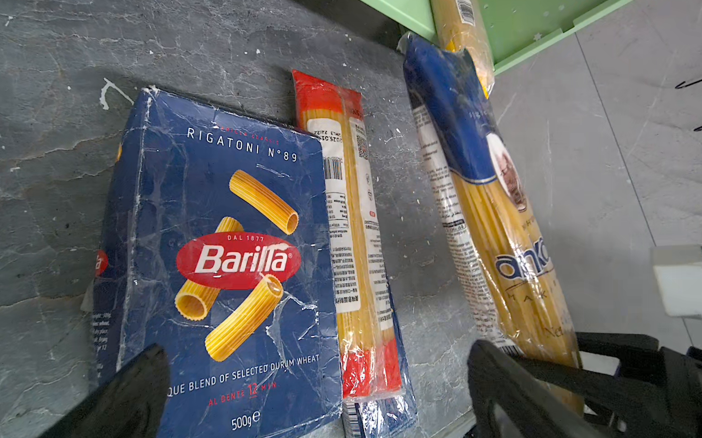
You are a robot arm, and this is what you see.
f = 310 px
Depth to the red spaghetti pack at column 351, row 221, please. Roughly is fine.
That's 28 cm.
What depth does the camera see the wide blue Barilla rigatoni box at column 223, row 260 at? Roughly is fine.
Maybe 19 cm.
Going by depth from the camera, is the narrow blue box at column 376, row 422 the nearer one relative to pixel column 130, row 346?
No
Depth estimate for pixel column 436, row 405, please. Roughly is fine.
Close to 40 cm.
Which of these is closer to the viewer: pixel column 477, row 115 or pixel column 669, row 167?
Going with pixel column 477, row 115.
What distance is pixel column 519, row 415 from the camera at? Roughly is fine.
The depth is 8 cm.
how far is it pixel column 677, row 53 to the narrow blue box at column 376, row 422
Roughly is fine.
The distance is about 77 cm.
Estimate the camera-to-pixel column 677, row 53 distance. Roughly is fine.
Approximately 59 cm.
